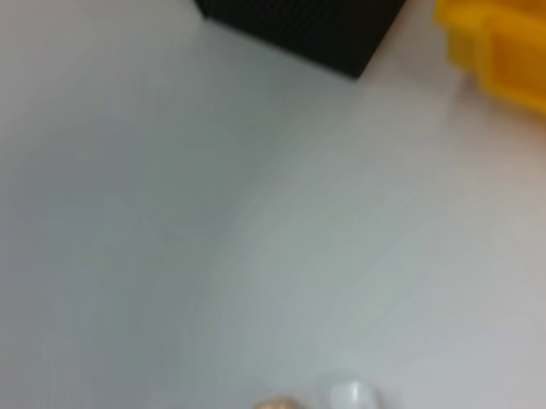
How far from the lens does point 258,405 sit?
23.3 cm

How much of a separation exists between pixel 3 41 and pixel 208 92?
95 mm

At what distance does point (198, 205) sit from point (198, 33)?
74 millimetres

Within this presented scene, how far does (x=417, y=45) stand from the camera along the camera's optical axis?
11.37 inches

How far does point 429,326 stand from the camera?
0.816ft

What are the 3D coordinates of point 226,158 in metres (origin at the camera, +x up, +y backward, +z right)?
(0.017, -0.287, -0.017)

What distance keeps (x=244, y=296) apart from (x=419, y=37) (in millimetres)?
116

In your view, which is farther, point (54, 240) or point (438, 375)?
point (54, 240)

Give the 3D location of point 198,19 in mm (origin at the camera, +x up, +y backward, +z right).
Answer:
(73, -312, -30)

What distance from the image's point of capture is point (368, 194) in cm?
27.0

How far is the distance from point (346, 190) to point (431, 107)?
0.043 metres

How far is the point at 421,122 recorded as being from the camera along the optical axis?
277 mm

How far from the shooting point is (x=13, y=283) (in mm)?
285

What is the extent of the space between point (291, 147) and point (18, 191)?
4.22 inches

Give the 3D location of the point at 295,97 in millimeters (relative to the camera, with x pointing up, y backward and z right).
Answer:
(40, -291, 8)

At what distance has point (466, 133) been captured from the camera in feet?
0.891

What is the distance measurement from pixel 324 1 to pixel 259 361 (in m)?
0.119

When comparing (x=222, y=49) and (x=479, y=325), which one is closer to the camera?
(x=479, y=325)

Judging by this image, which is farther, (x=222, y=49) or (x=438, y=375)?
(x=222, y=49)

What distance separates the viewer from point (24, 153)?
0.306 m

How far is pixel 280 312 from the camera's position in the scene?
261 millimetres
